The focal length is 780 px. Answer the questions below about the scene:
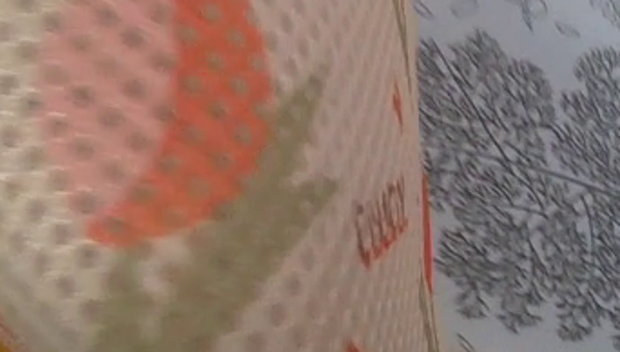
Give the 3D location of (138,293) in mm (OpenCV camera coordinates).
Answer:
(-15, 10, 69)

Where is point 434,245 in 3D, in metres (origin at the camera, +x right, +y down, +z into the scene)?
(0.031, 0.018, 0.195)

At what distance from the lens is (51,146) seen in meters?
0.069

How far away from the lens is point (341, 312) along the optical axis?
7.6cm

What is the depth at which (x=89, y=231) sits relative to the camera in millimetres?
69

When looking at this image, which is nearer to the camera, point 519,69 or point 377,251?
point 377,251

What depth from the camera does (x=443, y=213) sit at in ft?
0.645

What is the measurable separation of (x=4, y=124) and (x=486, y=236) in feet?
0.484

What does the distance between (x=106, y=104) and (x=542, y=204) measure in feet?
0.499

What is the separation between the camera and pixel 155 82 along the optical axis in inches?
2.79

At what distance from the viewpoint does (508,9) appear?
20.8 centimetres

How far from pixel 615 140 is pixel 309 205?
6.06 inches

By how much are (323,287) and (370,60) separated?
0.028 m

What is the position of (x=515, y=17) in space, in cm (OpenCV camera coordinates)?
(5.6, -4.3, 20.8)

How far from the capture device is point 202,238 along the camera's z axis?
0.070 m

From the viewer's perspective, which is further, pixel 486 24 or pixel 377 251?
pixel 486 24

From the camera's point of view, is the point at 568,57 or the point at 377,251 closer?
the point at 377,251

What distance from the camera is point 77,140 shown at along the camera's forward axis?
0.228ft

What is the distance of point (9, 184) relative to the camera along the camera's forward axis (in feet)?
0.227

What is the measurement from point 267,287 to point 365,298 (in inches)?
0.50
